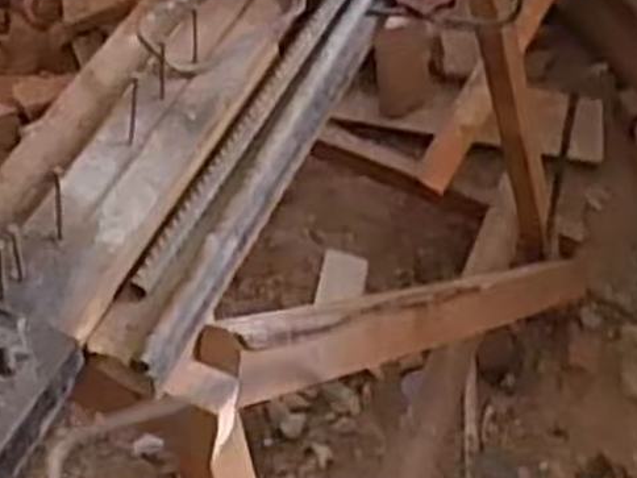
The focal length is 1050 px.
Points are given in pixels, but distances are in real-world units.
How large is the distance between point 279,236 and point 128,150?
981 millimetres

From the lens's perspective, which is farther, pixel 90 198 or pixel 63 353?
pixel 90 198

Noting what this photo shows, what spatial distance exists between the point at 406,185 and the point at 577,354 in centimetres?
39.1

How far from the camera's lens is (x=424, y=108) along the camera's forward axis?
1927 mm

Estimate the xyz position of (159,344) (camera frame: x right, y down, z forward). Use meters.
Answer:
(-0.108, 0.071, 0.717)

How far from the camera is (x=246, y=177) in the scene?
81.0 centimetres

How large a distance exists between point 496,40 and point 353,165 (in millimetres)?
577

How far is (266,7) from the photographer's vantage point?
90.7 centimetres

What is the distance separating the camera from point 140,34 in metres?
0.873

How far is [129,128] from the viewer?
805 mm

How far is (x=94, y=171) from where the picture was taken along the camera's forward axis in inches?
30.81

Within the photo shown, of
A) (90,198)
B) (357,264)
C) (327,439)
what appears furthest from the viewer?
(357,264)

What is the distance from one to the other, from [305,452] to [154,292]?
2.972 ft

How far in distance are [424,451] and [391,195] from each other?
588 millimetres

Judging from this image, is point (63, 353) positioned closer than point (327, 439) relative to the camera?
Yes

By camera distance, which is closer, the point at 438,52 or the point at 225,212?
the point at 225,212

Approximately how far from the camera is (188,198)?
0.788m

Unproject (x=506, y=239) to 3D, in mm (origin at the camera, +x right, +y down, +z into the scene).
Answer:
(280, -1, 1597)

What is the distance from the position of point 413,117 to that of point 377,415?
1.873 feet

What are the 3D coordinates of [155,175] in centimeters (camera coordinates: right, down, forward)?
(-12.3, -4.8, 79.0)

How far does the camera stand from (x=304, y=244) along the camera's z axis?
1.768m

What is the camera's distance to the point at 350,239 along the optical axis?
1.867 m

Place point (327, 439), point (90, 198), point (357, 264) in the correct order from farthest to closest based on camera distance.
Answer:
point (357, 264)
point (327, 439)
point (90, 198)
